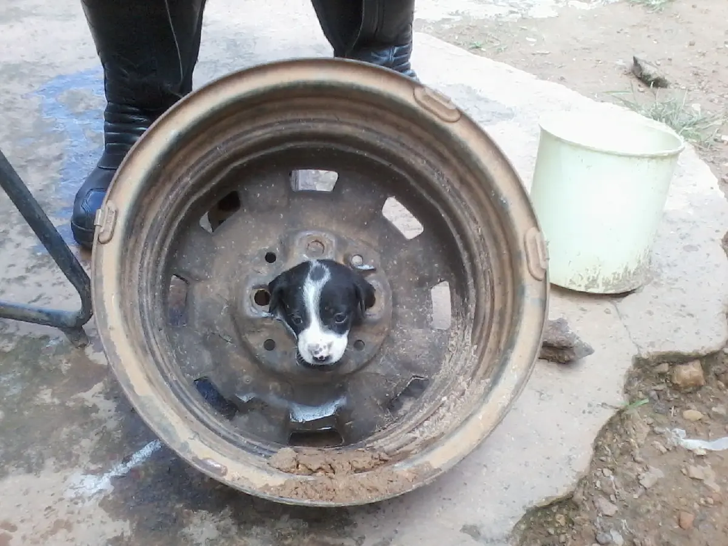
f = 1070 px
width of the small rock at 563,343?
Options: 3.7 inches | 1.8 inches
1.8 inches
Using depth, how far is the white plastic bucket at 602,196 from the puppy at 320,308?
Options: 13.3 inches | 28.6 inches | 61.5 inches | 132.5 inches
13.3 inches
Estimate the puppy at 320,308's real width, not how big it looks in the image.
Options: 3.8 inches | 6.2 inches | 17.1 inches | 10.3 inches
3.8 inches
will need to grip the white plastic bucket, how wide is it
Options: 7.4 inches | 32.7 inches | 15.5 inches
7.4 inches
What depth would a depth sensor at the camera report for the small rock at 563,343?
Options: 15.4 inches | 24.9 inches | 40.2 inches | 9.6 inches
40.2 inches
